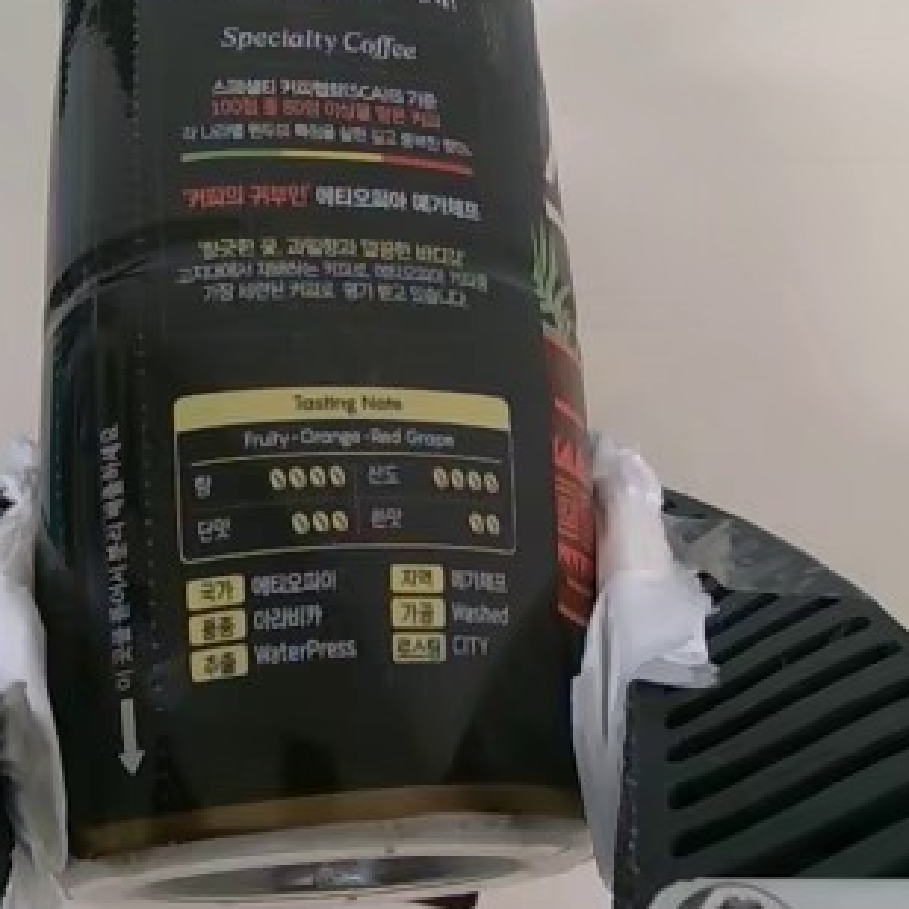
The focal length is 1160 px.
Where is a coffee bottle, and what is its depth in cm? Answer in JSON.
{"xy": [314, 346], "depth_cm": 10.0}
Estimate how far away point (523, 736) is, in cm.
9.7
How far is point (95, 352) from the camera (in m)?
0.103
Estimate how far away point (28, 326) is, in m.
0.286
